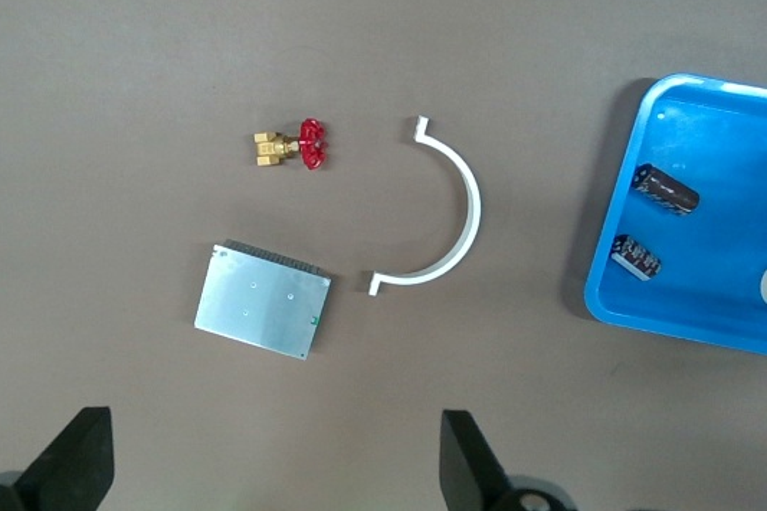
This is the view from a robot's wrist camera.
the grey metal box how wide 12.9 cm
